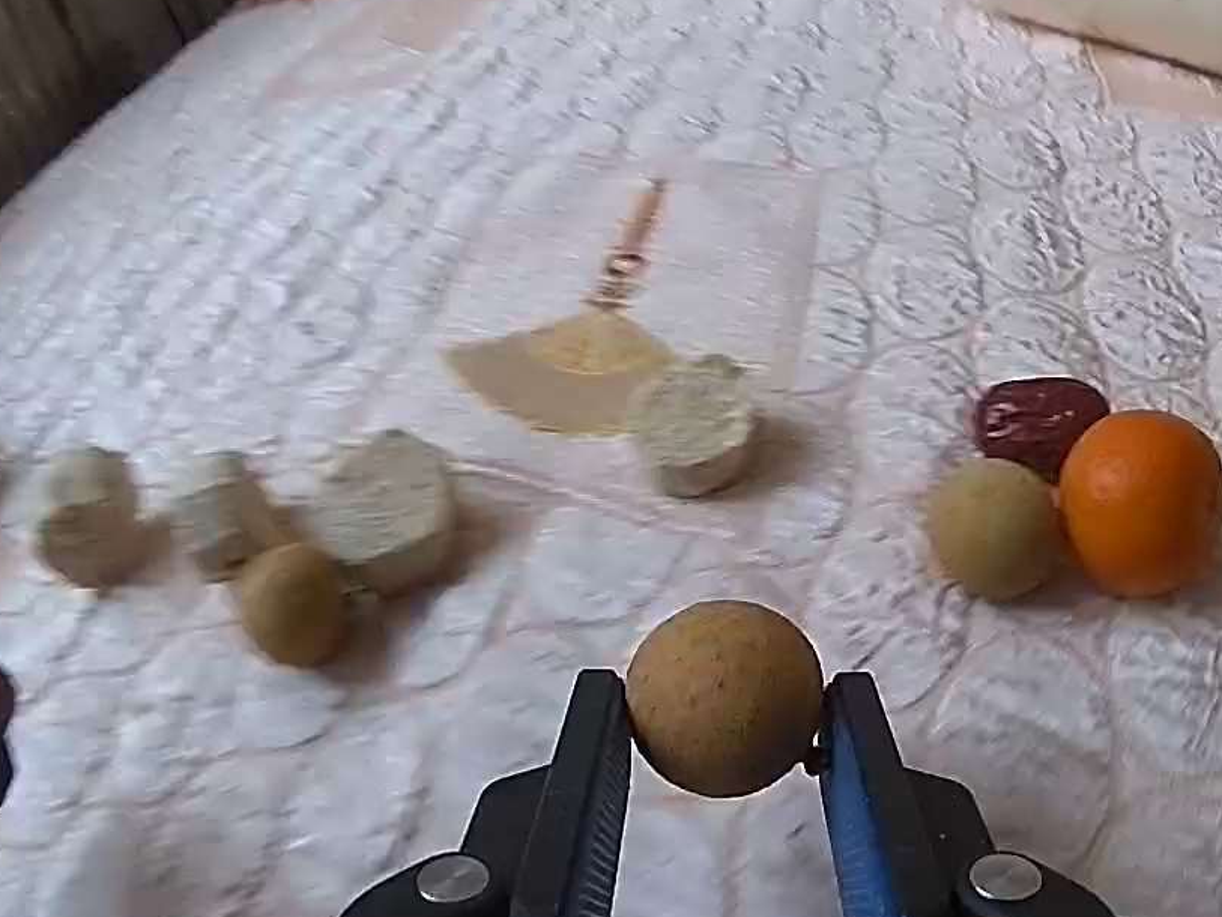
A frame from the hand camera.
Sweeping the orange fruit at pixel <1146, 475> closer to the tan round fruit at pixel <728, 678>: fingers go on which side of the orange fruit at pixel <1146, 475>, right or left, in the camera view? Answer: right
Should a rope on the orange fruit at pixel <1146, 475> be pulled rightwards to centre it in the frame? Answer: no
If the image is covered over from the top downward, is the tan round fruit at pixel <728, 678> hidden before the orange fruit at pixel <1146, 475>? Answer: no
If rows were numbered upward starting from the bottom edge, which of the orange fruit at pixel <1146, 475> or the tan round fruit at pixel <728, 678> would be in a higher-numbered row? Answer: the orange fruit
